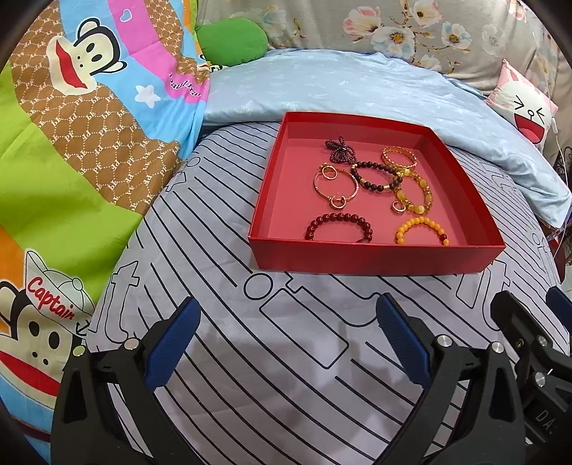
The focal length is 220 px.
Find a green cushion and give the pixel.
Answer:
(232, 43)

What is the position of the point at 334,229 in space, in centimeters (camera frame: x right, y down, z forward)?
(4.8, -0.3, 21.5)

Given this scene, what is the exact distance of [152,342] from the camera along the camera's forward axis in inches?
2.41

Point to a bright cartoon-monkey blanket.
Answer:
(72, 143)

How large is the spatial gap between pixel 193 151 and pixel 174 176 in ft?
0.245

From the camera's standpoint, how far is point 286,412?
121mm

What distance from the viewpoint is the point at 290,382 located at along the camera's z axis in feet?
0.445

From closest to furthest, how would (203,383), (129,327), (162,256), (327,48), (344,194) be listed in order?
(203,383)
(129,327)
(162,256)
(344,194)
(327,48)

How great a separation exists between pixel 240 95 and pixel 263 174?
0.243m

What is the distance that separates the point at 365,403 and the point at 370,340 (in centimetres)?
5.3

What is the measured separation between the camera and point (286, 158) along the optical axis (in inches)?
11.62

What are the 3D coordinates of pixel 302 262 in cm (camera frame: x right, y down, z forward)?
(1.3, 2.4, 17.4)

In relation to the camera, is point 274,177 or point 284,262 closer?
point 284,262

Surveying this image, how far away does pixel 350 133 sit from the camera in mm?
308

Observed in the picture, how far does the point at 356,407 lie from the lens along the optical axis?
4.66 inches

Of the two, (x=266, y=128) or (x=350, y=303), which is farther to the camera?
(x=266, y=128)

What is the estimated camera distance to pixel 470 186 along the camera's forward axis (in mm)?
187

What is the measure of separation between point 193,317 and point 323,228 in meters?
0.154

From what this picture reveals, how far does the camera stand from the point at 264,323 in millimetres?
165
